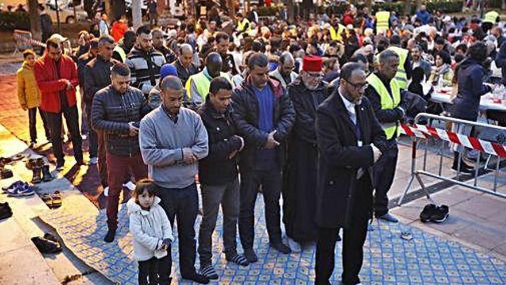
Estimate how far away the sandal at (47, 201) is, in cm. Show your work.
Edges: (41, 194), (52, 207)
True size ≈ 23.2 cm
Apparent size = √((52 - 41)² + (207 - 194)²) = 17 px
Focal length ≈ 530 px
Depth = focal length × true size / apparent size = 530 × 23.2 / 17 = 723.3 cm
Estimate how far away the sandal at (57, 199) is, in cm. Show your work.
Edges: (56, 190), (57, 208)
True size ≈ 23.5 cm
Apparent size = √((57 - 56)² + (208 - 190)²) = 18 px
Depth = focal length × true size / apparent size = 530 × 23.5 / 18 = 691.9 cm
